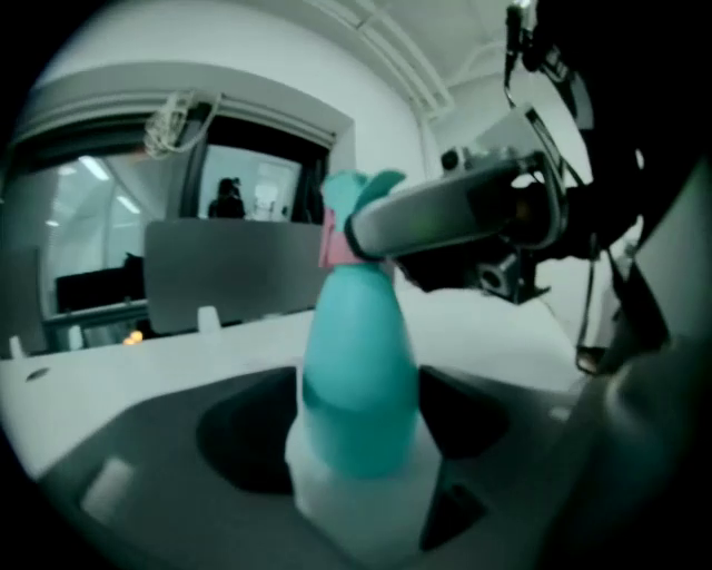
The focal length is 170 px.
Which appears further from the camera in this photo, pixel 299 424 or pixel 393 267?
pixel 393 267

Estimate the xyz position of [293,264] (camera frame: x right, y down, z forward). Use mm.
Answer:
(-169, -59, 419)

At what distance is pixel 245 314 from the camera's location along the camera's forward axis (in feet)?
1.15

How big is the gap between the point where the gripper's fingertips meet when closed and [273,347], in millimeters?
214

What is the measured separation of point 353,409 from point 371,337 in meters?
0.03

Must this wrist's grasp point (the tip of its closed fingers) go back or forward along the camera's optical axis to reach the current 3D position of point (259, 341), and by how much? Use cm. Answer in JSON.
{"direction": "forward", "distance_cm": 16.7}

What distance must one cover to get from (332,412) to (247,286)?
14.97 inches

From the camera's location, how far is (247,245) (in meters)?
0.34

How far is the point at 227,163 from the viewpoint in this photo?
709 mm

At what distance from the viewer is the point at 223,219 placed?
0.29 m

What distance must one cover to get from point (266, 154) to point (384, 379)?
4.383 feet

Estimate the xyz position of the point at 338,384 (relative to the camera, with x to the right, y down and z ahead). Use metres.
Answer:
(-0.008, 0.040, 0.063)

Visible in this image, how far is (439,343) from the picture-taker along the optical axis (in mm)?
255

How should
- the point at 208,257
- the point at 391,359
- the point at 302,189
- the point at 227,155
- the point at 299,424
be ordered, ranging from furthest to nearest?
the point at 302,189
the point at 227,155
the point at 208,257
the point at 299,424
the point at 391,359

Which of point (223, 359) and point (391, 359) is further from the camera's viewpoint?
point (223, 359)

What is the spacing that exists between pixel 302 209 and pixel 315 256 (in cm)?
80.7

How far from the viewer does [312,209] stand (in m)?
1.01

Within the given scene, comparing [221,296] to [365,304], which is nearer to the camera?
[365,304]

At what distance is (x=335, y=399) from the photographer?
0.204ft

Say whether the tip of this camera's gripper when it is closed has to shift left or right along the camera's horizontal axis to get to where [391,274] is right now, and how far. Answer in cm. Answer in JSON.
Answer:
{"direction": "right", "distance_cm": 13.2}

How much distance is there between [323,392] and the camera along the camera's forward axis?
0.07m

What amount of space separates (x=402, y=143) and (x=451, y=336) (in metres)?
1.59

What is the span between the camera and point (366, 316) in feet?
0.23

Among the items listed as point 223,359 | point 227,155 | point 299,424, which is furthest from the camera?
point 227,155

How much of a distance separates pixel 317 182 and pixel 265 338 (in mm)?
1009

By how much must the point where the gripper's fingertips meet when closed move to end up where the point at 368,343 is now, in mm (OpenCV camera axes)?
(-4, -30, -44)

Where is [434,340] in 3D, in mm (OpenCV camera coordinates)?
(133, 93, 270)
